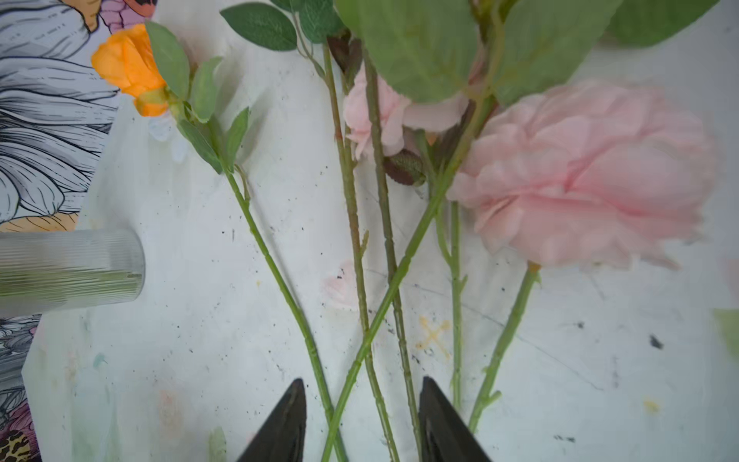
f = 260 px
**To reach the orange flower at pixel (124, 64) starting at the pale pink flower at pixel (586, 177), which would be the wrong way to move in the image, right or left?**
right

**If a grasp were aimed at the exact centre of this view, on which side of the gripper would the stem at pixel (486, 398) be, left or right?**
right

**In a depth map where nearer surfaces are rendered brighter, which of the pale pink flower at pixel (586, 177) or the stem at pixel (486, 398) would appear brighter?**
the pale pink flower

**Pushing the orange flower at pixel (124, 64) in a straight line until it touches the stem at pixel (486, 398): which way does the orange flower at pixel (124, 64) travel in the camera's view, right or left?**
right

